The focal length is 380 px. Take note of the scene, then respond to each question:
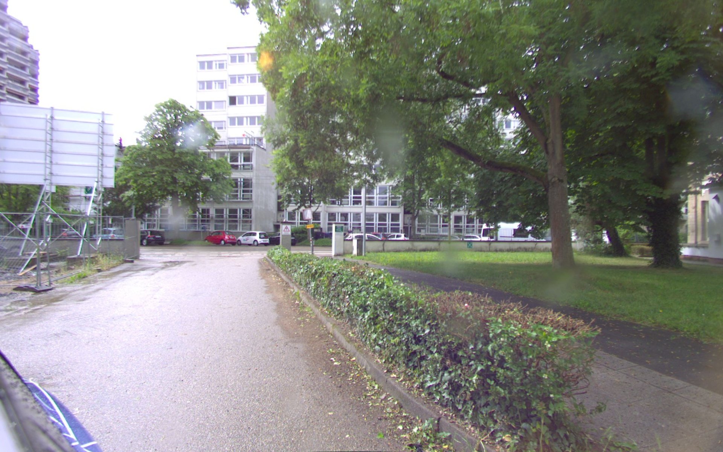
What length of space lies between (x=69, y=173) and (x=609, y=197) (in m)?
22.3

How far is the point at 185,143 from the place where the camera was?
35.0 metres

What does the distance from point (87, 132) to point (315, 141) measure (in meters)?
15.6

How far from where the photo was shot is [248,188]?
180 feet

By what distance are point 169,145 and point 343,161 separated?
2732 cm

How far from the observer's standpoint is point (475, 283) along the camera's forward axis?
9019mm

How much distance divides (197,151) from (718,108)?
39.4 meters

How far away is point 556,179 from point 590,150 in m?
5.52

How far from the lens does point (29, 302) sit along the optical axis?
8.02 metres

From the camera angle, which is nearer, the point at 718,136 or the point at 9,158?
the point at 718,136

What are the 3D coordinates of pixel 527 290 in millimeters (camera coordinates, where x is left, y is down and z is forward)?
(-3531, 1315, 7727)

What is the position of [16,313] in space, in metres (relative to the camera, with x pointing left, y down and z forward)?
(6.32, 1.61, 7.00)

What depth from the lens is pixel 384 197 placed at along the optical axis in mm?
57503

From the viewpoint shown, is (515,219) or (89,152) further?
(89,152)

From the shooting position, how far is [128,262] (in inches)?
652

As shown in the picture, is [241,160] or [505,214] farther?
[241,160]

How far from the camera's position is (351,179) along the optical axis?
1673 cm

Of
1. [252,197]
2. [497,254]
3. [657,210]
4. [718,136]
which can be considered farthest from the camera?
[252,197]

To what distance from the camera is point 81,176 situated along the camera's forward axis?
689 inches

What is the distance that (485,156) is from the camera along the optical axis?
11.1 m

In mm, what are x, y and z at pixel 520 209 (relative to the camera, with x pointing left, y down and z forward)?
(-5829, -503, 13333)

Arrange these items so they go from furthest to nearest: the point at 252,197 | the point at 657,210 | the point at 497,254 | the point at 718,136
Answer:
the point at 252,197 > the point at 497,254 > the point at 657,210 > the point at 718,136

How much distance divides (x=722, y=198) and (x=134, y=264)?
27.1 m
